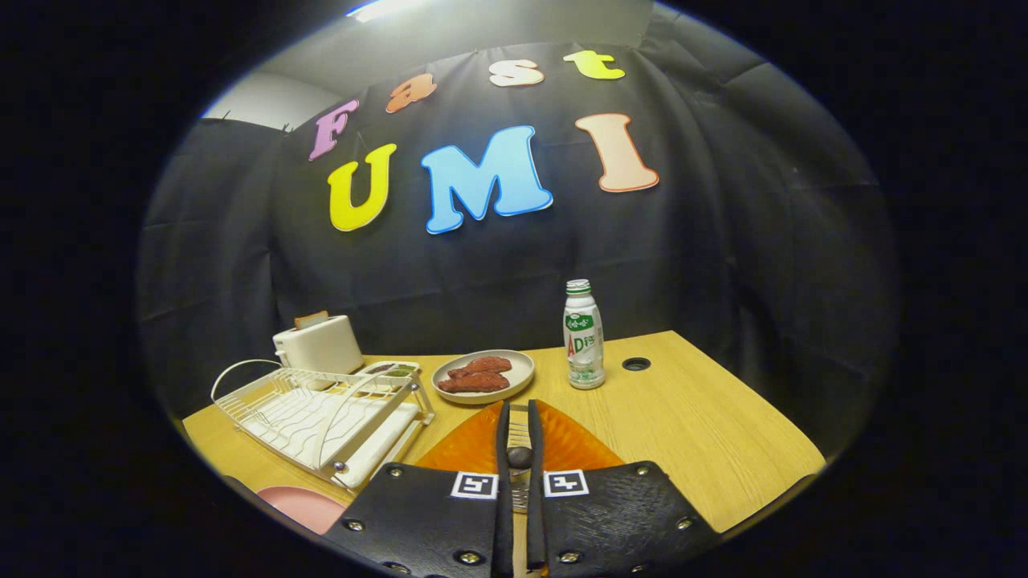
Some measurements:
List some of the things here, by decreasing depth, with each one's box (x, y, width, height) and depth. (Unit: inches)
- yellow letter: [328, 144, 69, 87], 27.1 in
- blue letter: [421, 125, 132, 109], 23.6 in
- orange letter: [575, 113, 84, 79], 22.1 in
- brown fried chicken drumstick: [447, 356, 65, 23], 20.8 in
- white toaster: [273, 315, 91, 59], 20.3 in
- white plate: [431, 349, 103, 56], 19.3 in
- brown fried chicken drumstick: [438, 372, 72, 21], 17.8 in
- white green bottle: [563, 279, 42, 110], 15.0 in

